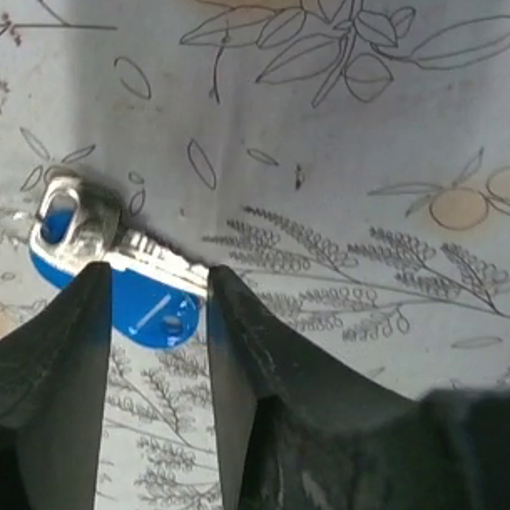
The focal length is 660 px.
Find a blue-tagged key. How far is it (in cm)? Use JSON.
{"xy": [158, 288], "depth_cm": 16.1}
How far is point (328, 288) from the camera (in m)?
0.157
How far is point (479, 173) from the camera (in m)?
0.133
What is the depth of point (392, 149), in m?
0.134
